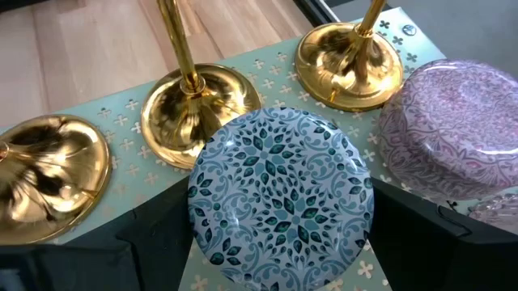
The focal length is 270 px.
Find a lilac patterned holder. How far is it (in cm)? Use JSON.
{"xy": [453, 128], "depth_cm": 10.4}
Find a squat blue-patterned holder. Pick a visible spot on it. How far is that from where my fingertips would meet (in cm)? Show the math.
Where the fingertips would meet: at (283, 190), depth ~ 10.9 cm
Squat blue-patterned holder: at (282, 198), depth ~ 8.3 cm
Forward = object depth - fingertip depth = 8.3 - 10.9 = -2.6 cm
Right of the fingertips ~ -0.3 cm
Down from the fingertips ~ -0.2 cm
Total distance = sqrt(forward**2 + right**2 + down**2) = sqrt((-2.6)**2 + (-0.3)**2 + (-0.2)**2) = 2.6 cm
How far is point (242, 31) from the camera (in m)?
0.36
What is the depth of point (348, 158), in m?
0.09
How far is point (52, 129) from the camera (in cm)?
13.8
